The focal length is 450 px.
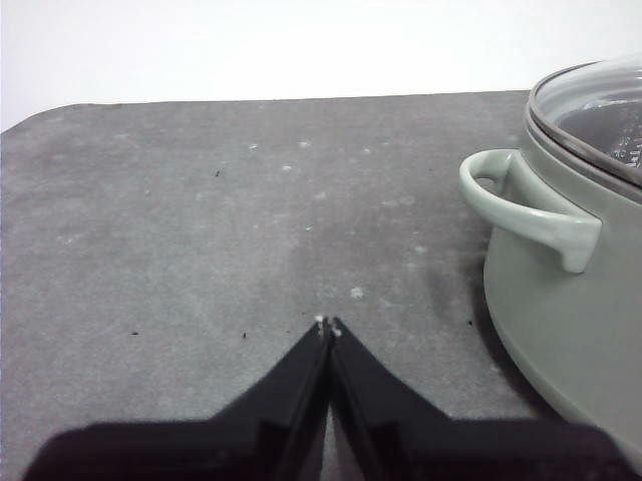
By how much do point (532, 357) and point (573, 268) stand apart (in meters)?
0.064

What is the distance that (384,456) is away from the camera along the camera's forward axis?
0.208ft

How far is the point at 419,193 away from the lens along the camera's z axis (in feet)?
1.465

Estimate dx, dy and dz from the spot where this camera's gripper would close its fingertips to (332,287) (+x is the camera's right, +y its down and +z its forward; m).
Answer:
(0.003, 0.007, 0.202)

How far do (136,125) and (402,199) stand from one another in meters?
0.422

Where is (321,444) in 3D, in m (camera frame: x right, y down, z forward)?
(-0.002, 0.051, 0.114)

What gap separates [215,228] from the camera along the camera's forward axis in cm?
40.8

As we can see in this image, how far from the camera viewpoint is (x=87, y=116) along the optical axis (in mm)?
697

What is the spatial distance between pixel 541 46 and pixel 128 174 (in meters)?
0.622

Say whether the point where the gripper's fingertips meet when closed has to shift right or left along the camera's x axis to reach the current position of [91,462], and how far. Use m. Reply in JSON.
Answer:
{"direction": "left", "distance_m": 0.027}

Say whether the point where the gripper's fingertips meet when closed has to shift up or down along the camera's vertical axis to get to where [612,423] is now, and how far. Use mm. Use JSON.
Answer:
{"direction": "down", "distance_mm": 48}

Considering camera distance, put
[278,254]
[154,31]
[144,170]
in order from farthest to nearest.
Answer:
[154,31]
[144,170]
[278,254]

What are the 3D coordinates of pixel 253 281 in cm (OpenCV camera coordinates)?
(-5.7, 3.0, 34.3)

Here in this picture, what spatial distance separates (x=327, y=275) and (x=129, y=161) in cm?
32.7

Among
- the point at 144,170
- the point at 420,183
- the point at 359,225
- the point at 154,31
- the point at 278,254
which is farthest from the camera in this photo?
the point at 154,31

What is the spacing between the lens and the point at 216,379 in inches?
10.55

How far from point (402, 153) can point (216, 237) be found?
9.72 inches

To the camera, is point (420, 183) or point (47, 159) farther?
point (47, 159)

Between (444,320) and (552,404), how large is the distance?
0.091 m

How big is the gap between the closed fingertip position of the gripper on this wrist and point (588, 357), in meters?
0.125

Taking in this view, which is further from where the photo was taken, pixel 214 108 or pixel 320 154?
pixel 214 108

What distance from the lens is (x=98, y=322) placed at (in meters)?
0.312

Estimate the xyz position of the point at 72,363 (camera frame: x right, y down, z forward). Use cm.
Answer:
(-15.8, 7.6, 28.3)

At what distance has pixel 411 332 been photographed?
29.3 centimetres

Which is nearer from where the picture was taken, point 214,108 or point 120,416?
point 120,416

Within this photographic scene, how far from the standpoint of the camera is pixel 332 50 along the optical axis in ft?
2.295

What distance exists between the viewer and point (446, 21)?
68.0 cm
